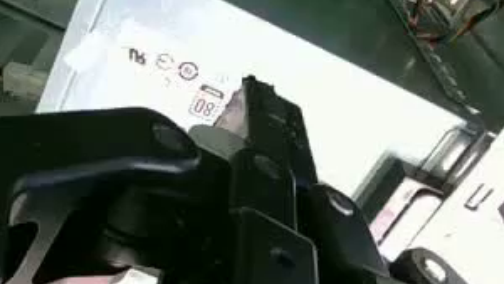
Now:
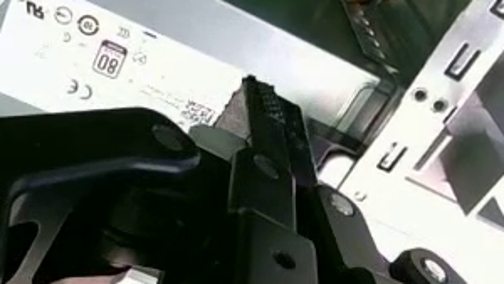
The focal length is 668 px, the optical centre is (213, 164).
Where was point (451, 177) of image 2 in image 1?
hidden
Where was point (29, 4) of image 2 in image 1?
[131, 51]
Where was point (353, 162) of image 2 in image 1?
[440, 201]
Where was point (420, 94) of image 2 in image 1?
out of view
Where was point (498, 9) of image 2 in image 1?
out of view
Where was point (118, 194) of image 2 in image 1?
on the gripper
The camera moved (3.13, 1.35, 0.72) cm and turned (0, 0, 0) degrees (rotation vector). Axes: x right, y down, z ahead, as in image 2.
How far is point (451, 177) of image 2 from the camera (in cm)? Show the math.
In image 1: hidden, so can't triangulate
Depth by eye ≈ 40.9 cm
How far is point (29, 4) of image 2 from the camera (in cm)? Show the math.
In image 1: (131, 51)
Lens distortion: small
Corrected for the turn = (131, 51) rotated by (0, 0, 0) degrees = (131, 51)
Disparity in x = 131 − 29 = 102 px
Pixels from centre = 131 − 213 = -82 px
Depth = (focal length × move right − pixels from centre × move ahead) / disparity = (668 × 3.13 − (-82) × 0.72) / 102 = (2090.84 − (-59.04)) / 102 = 2149.88 / 102 = 21.1 cm
